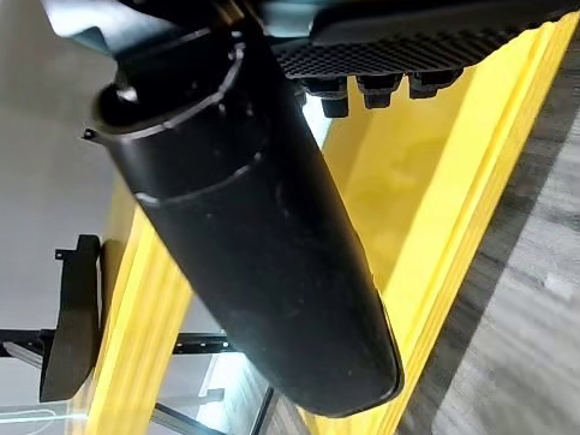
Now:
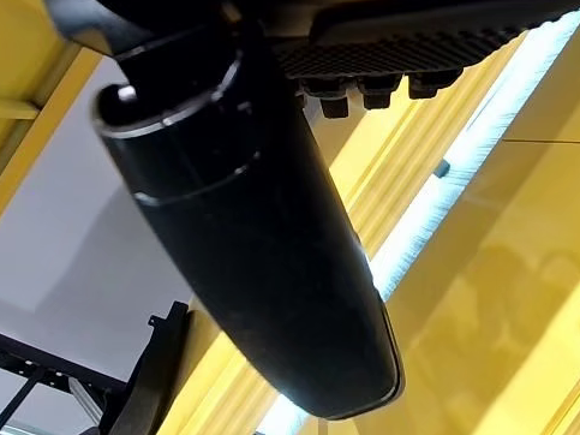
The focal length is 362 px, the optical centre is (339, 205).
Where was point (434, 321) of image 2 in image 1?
[349, 185]
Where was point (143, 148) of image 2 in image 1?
on the gripper
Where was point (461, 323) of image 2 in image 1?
[371, 178]
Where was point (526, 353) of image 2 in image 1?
[423, 181]
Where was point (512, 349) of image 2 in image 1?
[412, 182]
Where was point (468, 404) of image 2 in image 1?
[386, 239]
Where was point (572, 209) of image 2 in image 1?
hidden
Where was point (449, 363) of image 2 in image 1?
[367, 214]
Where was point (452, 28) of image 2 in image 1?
on the gripper
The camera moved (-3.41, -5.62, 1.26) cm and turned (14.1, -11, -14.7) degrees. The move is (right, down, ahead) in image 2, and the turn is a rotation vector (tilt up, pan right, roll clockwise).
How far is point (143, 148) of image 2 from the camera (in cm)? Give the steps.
Same point in image 1: it moves with the camera, so can't triangulate
Depth by eye ~ 4.7 cm
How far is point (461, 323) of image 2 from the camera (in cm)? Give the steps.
Same point in image 1: (371, 178)
Lens distortion: small
Corrected for the turn = (371, 178) rotated by (-14.1, 11, 14.7) degrees = (438, 287)
Disparity in y = 287 - 323 = -36 px
Pixels from centre = 287 - 205 = 82 px
Depth = (focal length * move down - pixels from centre * move ahead) / disparity = (362 * (-5.62) - 82 * 1.26) / (-36) = (-2034.44 - 103.32) / (-36) = -2137.76 / (-36) = 59.4 cm
